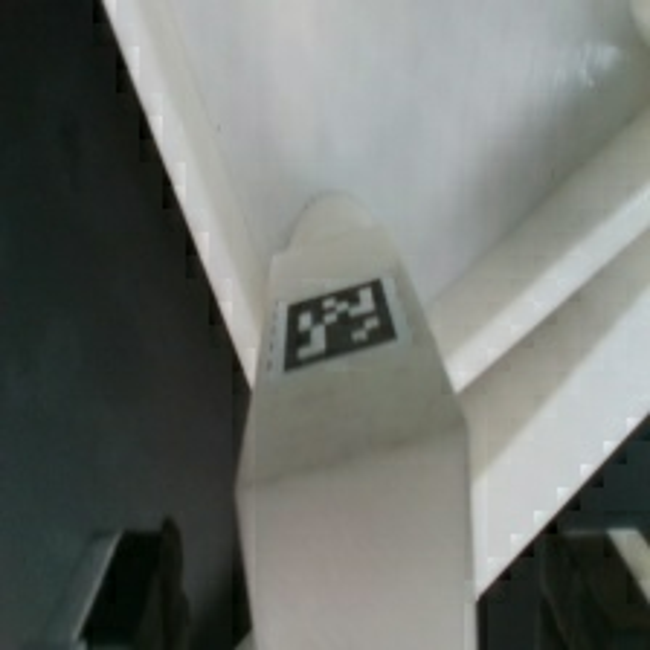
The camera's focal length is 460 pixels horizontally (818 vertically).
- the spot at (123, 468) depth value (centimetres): 16.4
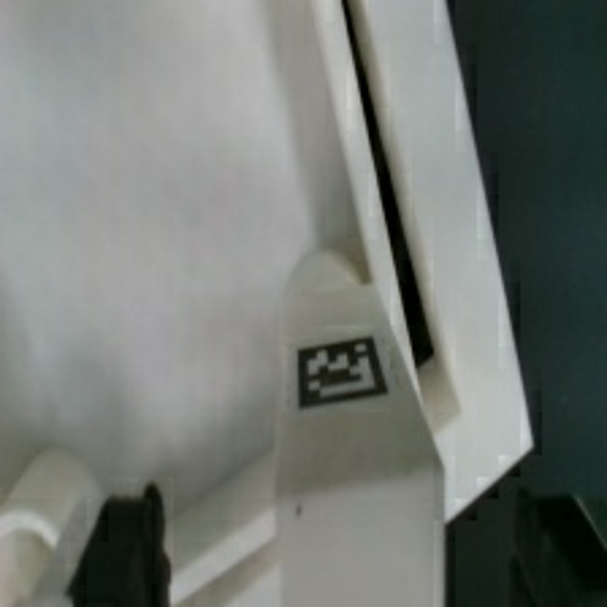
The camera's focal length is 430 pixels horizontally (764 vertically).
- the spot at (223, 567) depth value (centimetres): 15.5
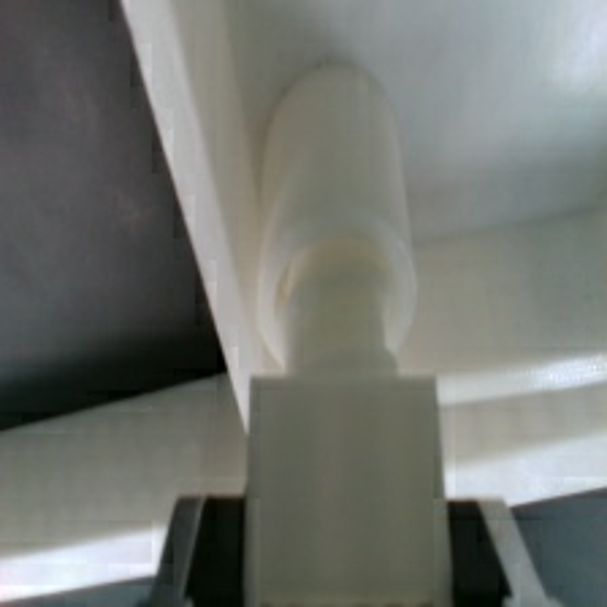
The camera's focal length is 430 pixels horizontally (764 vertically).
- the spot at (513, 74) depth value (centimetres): 9.8
